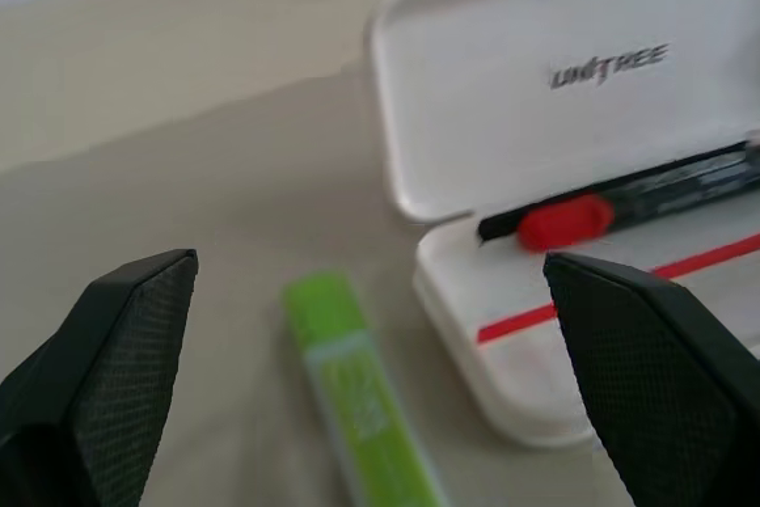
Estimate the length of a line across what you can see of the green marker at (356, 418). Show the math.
Physical size ≈ 2.1 cm
Edges: (330, 431), (397, 401)
Size in the image = √((397 - 330)² + (431 - 401)²) = 73 px
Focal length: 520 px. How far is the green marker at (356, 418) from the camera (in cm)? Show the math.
Depth = focal length · physical size / size in the image = 520 · 2.1 / 73 = 15.0 cm
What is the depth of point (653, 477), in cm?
7.0
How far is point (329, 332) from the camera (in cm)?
17.4
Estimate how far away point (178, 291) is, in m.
0.091
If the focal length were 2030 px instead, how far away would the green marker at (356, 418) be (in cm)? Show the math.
Depth = focal length · physical size / size in the image = 2030 · 2.1 / 73 = 58.4 cm
